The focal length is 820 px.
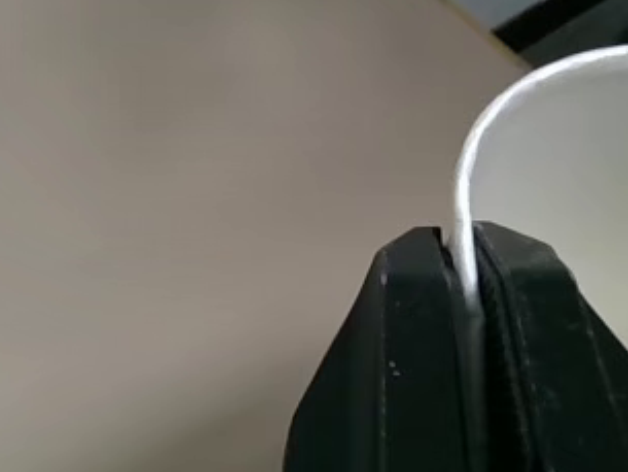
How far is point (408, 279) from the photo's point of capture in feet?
0.253

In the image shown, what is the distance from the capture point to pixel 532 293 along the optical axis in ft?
0.241

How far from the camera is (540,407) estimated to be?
0.063 metres

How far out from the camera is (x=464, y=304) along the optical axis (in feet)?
0.258

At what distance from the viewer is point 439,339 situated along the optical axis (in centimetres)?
7.0

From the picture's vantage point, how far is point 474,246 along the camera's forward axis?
8.4cm

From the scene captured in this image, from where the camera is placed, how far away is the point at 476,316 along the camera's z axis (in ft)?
0.253
